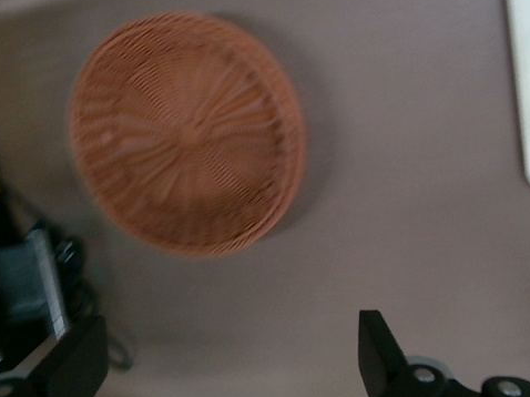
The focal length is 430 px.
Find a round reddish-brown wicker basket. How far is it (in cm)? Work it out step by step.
Pixel: (186, 122)
Opposite edges: (99, 44), (275, 221)
Span in pixels = √((275 − 99)² + (221 − 44)²) = 250 px
Real span ≈ 28.8 cm
Distance from the camera = focal length × real span ÷ span in pixels = 430 × 28.8 ÷ 250 = 49.5 cm
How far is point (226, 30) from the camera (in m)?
0.466
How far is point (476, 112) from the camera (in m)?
0.506
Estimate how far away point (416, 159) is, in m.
0.530
